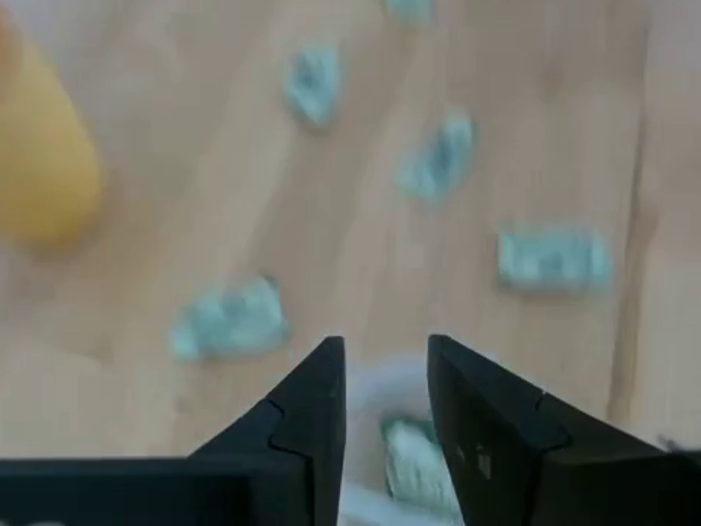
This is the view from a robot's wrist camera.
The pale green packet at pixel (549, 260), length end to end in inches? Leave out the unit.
2
